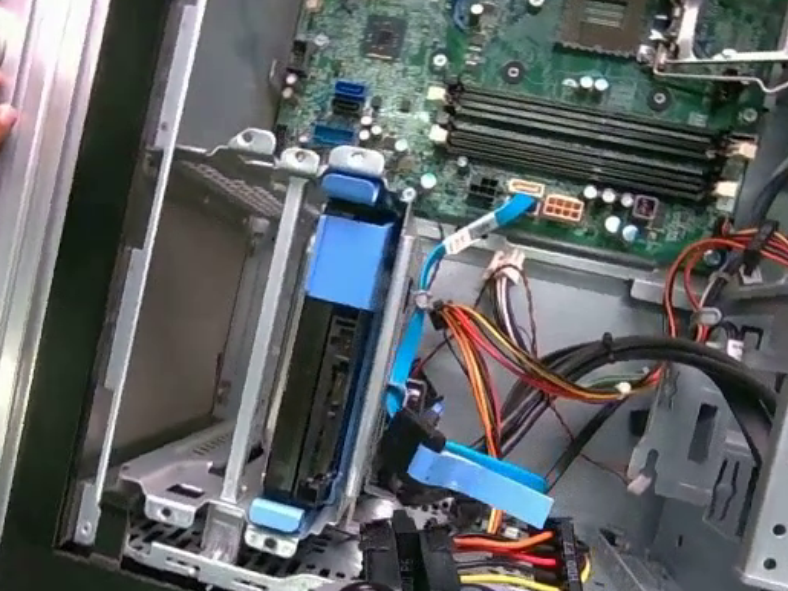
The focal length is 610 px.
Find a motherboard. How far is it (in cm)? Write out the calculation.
Position in the image: (498, 77)
Edges: (297, 35), (757, 131)
Span in pixels = √((757 - 297)² + (131 - 35)²) = 470 px
True span ≈ 24.4 cm
Depth = focal length × true span / span in pixels = 610 × 24.4 / 470 = 31.7 cm
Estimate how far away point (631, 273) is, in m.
0.319
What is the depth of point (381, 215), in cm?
19.4
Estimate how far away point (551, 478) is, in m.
0.322
